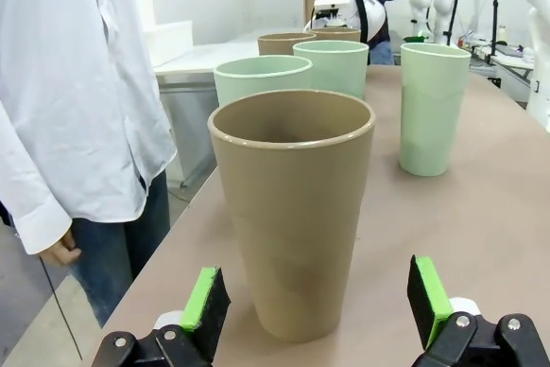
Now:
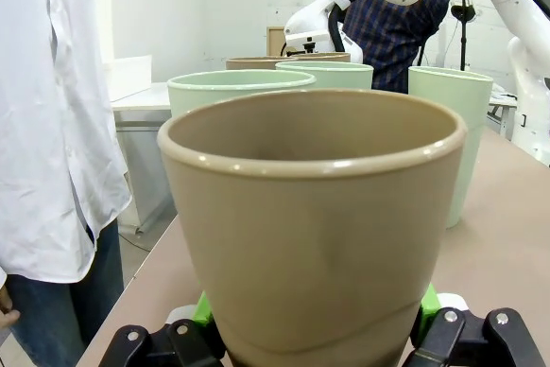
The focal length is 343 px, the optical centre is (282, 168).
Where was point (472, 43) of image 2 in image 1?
[510, 5]
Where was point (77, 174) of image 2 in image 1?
[131, 134]
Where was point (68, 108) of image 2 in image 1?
[120, 80]
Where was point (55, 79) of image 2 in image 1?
[109, 59]
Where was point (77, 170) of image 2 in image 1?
[131, 131]
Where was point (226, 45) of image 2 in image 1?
[265, 5]
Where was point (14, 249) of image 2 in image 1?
[80, 198]
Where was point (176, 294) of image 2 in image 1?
[210, 219]
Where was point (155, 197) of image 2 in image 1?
[198, 152]
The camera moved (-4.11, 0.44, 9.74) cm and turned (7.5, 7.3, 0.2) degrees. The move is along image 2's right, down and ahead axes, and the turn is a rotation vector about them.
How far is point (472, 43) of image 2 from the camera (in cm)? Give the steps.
In image 1: (510, 5)
Lens distortion: too large to triangulate
Depth by eye ≈ 314.2 cm
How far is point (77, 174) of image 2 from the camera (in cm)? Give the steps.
In image 1: (131, 134)
Lens distortion: too large to triangulate
Depth by eye ≈ 43.3 cm
